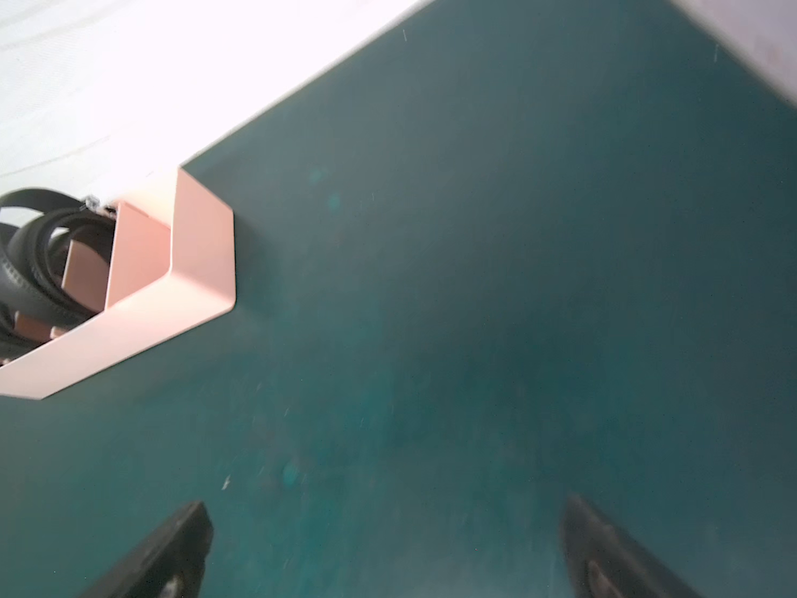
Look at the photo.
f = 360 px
The pink tray @ (173,261) is how far from the camera? No need to be exact.
297 mm
Is the pink tray @ (173,261) sitting left or right of the fingertips?
left
